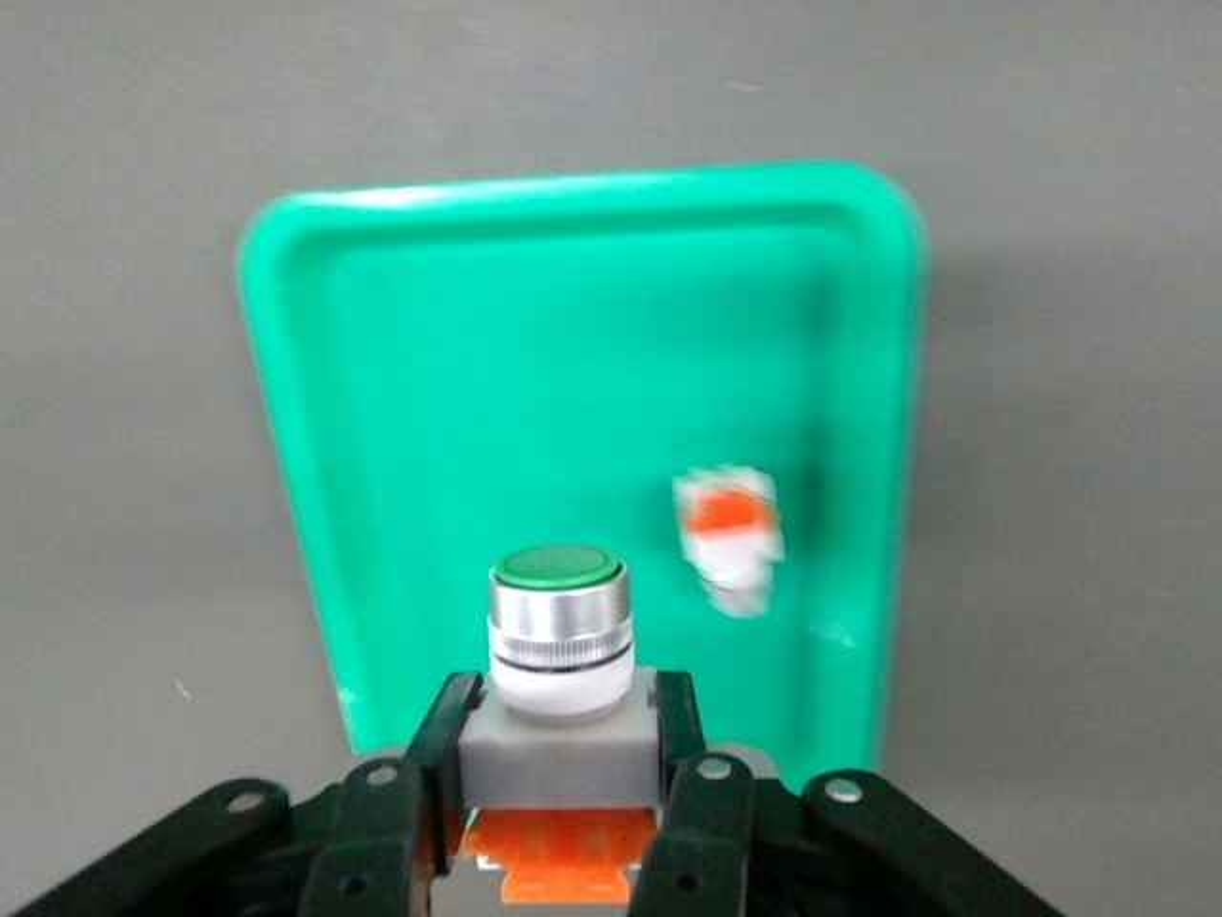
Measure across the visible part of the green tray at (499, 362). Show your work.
True span ~ 26.3 cm
Edges: (291, 501), (905, 467)
Span in the image = sqrt((905 - 291)**2 + (501 - 467)**2) = 615 px
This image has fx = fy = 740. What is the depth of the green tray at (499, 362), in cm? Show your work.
Distance = focal length * true span / span in the image = 740 * 26.3 / 615 = 31.6 cm
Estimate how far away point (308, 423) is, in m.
0.313
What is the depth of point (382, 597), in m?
0.366
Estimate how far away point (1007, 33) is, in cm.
27.1
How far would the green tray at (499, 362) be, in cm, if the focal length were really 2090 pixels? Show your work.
Distance = focal length * true span / span in the image = 2090 * 26.3 / 615 = 89.4 cm
